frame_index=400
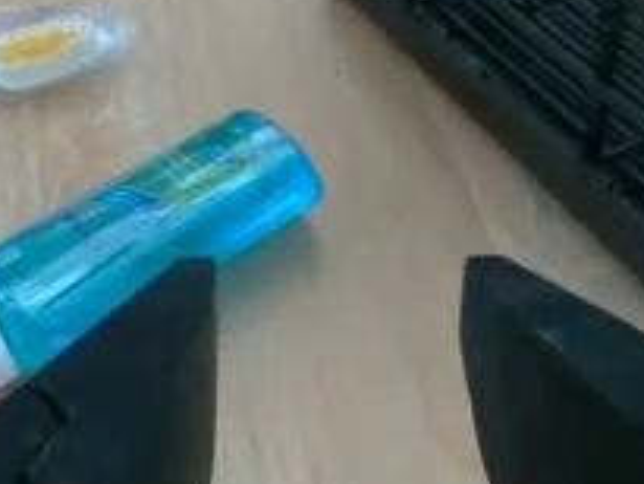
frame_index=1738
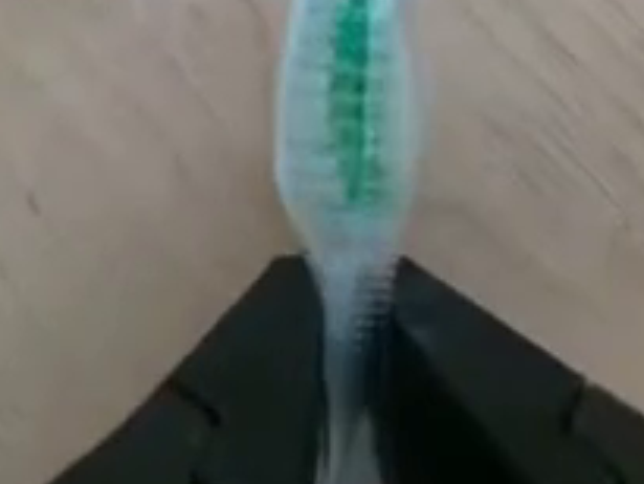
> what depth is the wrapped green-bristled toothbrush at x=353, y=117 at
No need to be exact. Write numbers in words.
One hundred two millimetres.
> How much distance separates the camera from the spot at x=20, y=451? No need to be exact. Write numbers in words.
One hundred eight millimetres.
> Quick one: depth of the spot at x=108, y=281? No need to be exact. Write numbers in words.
One hundred eight millimetres.
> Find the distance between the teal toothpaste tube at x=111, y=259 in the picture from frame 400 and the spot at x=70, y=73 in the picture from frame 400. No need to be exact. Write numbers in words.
Eighty-eight millimetres.
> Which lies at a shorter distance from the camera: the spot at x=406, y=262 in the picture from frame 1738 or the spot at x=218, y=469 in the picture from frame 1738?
The spot at x=218, y=469 in the picture from frame 1738.
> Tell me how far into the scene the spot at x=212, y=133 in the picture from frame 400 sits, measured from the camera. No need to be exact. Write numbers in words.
Two hundred thirteen millimetres.
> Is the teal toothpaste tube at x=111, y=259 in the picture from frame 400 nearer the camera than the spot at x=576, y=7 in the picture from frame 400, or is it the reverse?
The teal toothpaste tube at x=111, y=259 in the picture from frame 400.
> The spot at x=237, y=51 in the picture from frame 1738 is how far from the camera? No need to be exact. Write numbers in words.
One hundred eight millimetres.
